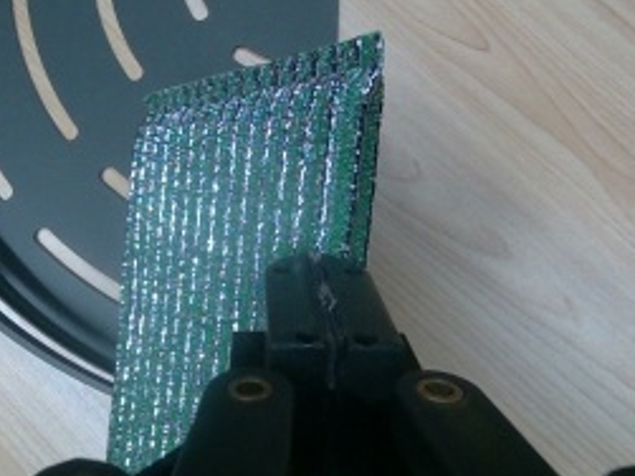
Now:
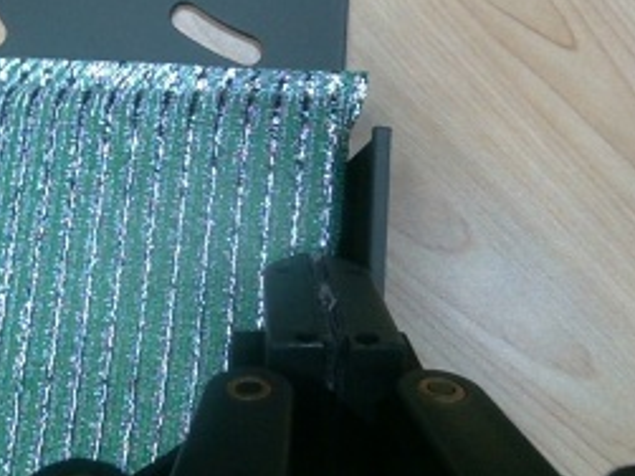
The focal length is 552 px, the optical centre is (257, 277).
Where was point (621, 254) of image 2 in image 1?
[527, 178]
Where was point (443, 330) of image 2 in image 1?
[406, 230]
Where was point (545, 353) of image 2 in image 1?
[475, 243]
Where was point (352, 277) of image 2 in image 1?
on the gripper
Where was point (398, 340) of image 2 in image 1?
on the gripper
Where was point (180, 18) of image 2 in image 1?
[238, 55]
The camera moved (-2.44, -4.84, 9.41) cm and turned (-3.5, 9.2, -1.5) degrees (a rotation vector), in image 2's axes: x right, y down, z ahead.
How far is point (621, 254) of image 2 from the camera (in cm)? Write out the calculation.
Match in image 1: (527, 178)
Lens distortion: small
Corrected for the turn = (527, 178) rotated by (3.5, -9.2, 1.5) degrees = (430, 156)
Shift in x = 430 - 621 = -191 px
Pixels from centre = 430 - 257 = 173 px
Depth = (focal length * move right - pixels from centre * move ahead) / shift = (552 * (-2.44) - 173 * 9.41) / (-191) = (-1346.88 - 1627.93) / (-191) = -2974.81 / (-191) = 15.6 cm
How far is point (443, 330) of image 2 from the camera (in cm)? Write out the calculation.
Match in image 1: (406, 230)
Lens distortion: small
Corrected for the turn = (406, 230) rotated by (3.5, -9.2, 1.5) degrees = (316, 200)
Shift in y = 200 - 330 = -130 px
Pixels from centre = 200 - 277 = -77 px
Depth = (focal length * move down - pixels from centre * move ahead) / shift = (552 * (-4.84) - (-77) * 9.41) / (-130) = (-2671.68 - (-724.57)) / (-130) = -1947.11 / (-130) = 15.0 cm
